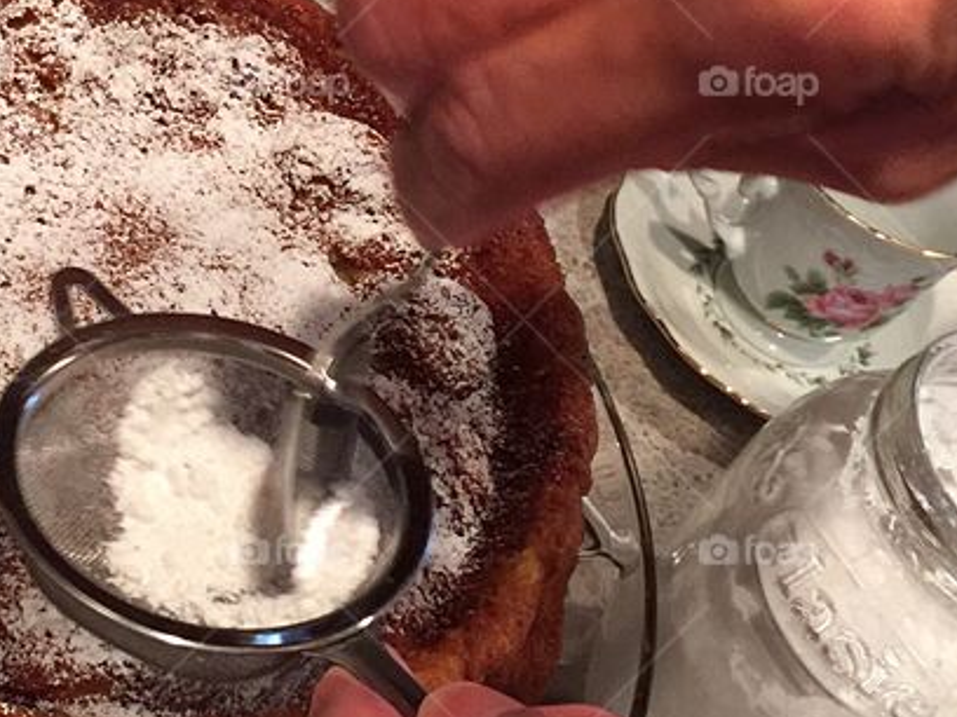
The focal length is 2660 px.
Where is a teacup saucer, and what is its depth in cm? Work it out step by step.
Location: (730, 324)
Edge pixels: (613, 240), (894, 366)
Apparent span = √((894 - 613)² + (366 - 240)²) = 308 px
Physical span ≈ 8.8 cm
Distance from the camera = focal length · physical span / apparent span = 2660 · 8.8 / 308 = 76.0 cm
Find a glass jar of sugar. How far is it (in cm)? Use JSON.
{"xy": [941, 608], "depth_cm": 58.0}
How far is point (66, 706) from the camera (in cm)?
54.6
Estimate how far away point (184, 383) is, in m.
0.578
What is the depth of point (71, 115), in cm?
64.3
